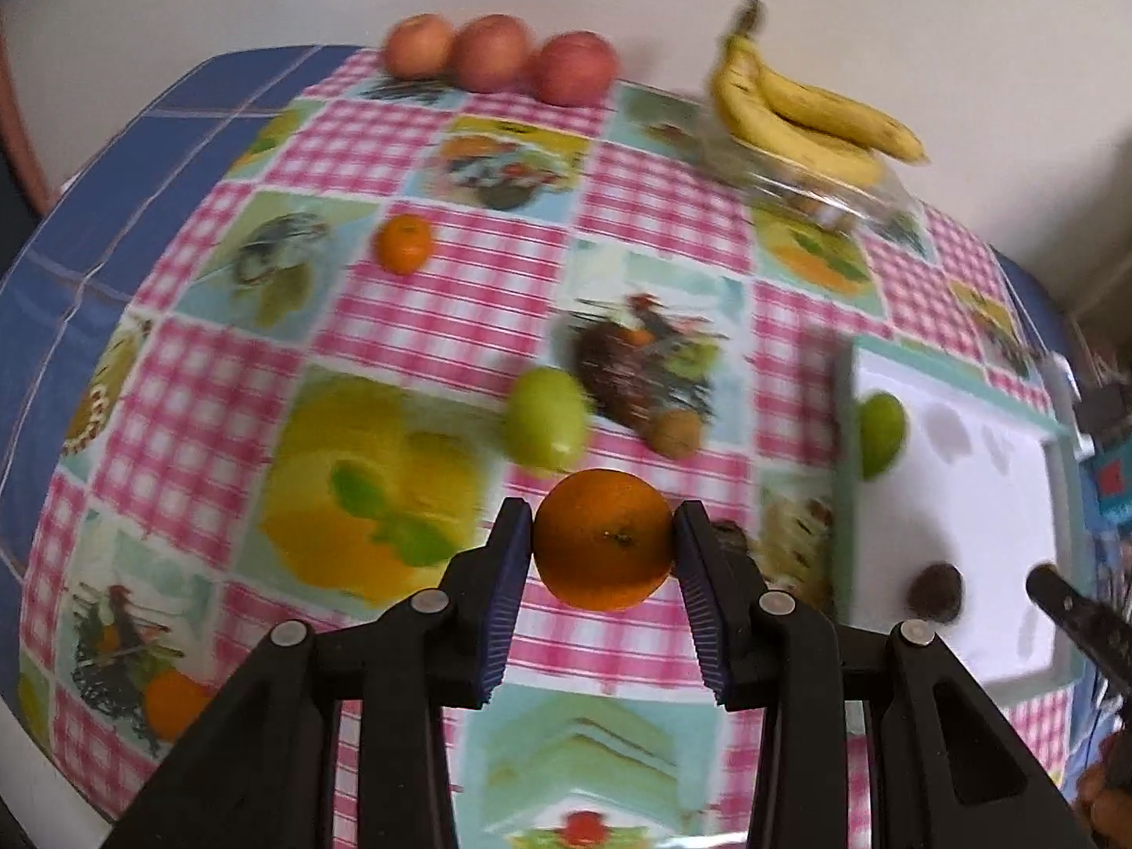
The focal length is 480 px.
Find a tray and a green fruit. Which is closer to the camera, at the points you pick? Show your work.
Tray: pixel (981, 488), depth ≈ 26.2 cm
Green fruit: pixel (547, 403), depth ≈ 19.9 cm
Depths: 19.9 < 26.2
Answer: green fruit
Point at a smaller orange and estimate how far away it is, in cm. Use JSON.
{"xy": [403, 241], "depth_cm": 23.8}
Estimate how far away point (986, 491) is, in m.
0.262
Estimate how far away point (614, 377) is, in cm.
22.5
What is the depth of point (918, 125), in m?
0.376
